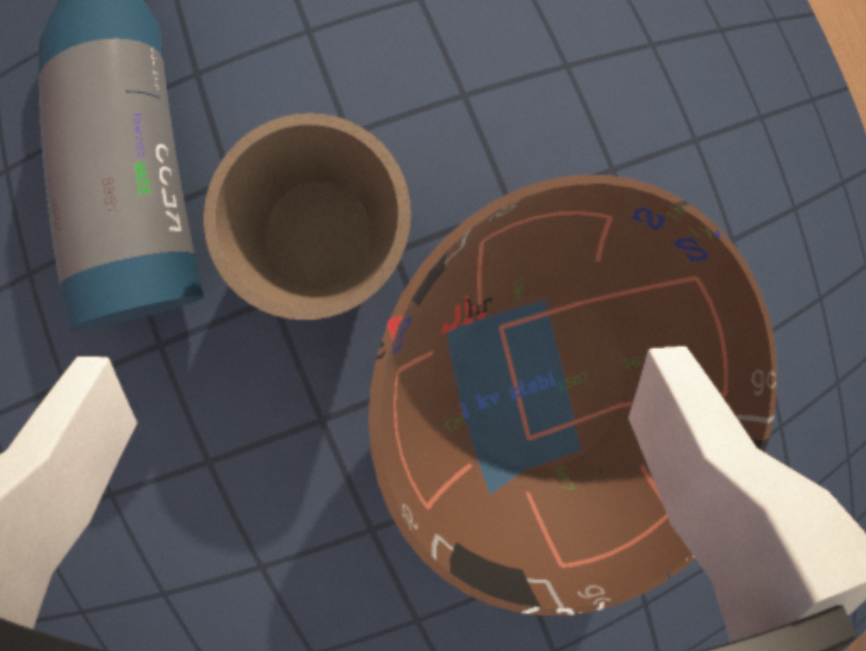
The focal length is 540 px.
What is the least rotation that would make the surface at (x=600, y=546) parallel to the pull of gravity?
28 degrees
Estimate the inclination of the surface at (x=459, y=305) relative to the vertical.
38 degrees
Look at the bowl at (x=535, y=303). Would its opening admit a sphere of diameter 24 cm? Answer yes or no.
no
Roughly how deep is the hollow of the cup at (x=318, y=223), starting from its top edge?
5 cm
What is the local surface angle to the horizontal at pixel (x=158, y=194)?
60 degrees
